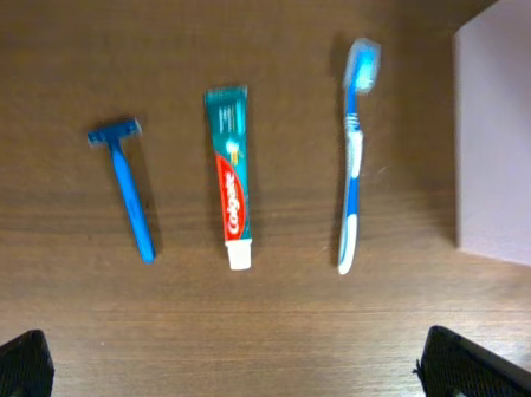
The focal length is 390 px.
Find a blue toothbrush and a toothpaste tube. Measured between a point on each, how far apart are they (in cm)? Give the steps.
Blue toothbrush: at (361, 72), depth ≈ 31.4 cm
Toothpaste tube: at (224, 99), depth ≈ 31.3 cm
Difference across the image ≈ 11.5 cm
Depth difference = 31.4 - 31.3 = 0.1 cm
Total distance = √(difference across the image² + depth difference²) = √(11.5² + 0.1²) = 11.5 cm
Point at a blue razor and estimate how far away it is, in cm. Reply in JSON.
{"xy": [127, 129], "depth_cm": 31.2}
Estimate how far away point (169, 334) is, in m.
0.322
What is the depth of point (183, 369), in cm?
32.3
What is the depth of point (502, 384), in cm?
6.8
